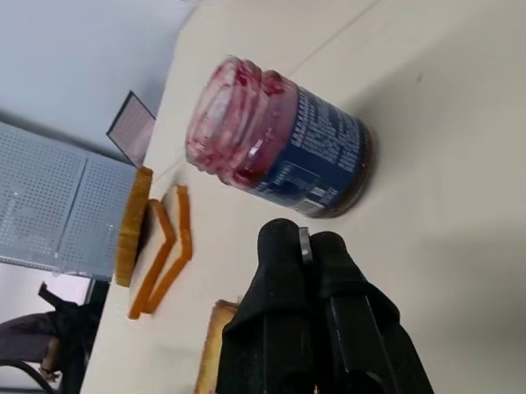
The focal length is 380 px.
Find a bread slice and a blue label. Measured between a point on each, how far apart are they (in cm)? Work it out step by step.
Bread slice: at (157, 242), depth ~ 38.4 cm
Blue label: at (317, 166), depth ~ 16.5 cm
Offset in the image plane ~ 14.0 cm
Depth offset = 38.4 - 16.5 = 21.9 cm
Distance = sqrt(offset in the image plane**2 + depth offset**2) = sqrt(14.0**2 + 21.9**2) = 26.0 cm
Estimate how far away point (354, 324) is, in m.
0.063
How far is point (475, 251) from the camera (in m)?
0.135
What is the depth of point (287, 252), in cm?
8.5
